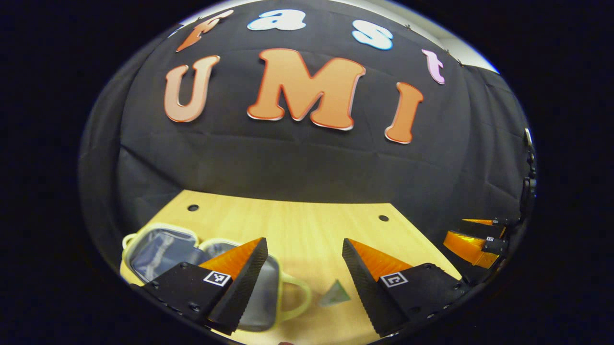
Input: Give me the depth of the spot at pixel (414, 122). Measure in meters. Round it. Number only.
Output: 0.50
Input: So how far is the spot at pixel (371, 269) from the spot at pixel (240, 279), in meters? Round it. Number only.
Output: 0.09
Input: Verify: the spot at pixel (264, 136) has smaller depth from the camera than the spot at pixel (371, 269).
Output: no
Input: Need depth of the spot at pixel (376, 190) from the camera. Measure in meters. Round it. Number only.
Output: 0.69
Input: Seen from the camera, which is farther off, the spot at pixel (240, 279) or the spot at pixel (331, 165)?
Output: spot at pixel (331, 165)
